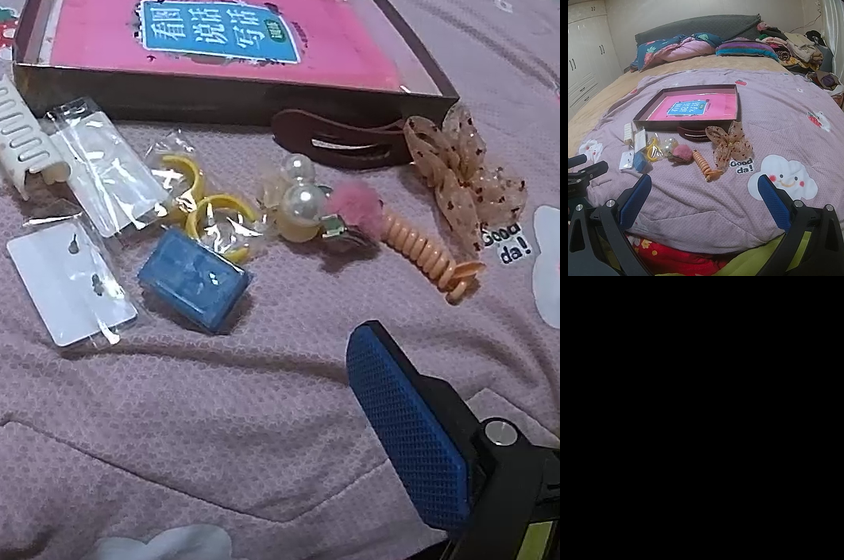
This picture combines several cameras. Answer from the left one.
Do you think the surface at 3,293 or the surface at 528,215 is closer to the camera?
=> The surface at 3,293.
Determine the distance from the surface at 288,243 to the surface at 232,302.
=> Around 2.3 inches.
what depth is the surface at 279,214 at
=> Around 9.9 inches.
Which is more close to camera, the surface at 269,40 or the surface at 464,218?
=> The surface at 464,218.
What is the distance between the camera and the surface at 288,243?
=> Around 10.3 inches.
